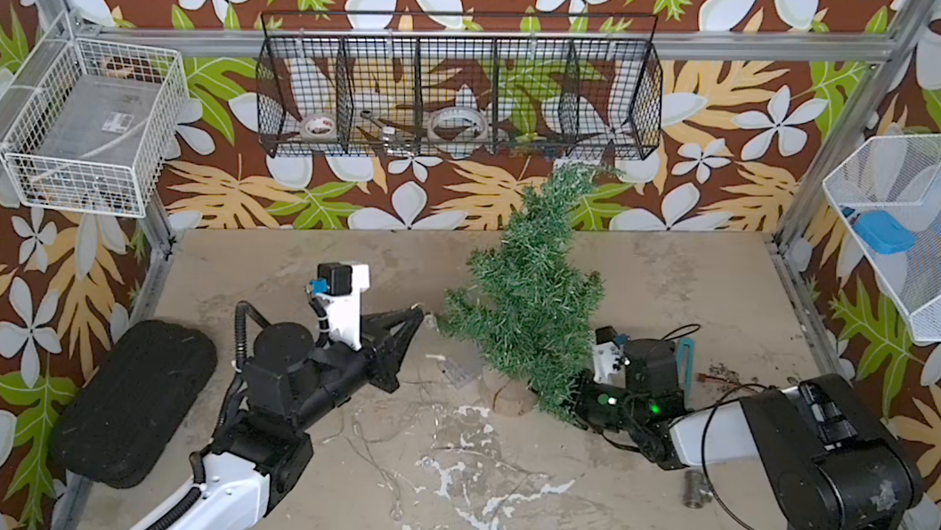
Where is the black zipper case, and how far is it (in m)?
(133, 365), 0.978 m
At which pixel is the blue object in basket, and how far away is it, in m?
(876, 226), 0.879 m
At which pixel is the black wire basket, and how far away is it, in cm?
(374, 85), 101.8 cm
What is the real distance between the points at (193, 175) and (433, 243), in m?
0.45
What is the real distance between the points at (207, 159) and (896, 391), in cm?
117.0
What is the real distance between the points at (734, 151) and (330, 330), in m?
0.82
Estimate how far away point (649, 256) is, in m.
1.21
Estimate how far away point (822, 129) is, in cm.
109.7
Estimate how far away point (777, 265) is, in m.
1.23
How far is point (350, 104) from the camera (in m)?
1.02
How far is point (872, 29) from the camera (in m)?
0.96
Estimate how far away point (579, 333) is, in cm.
78.5
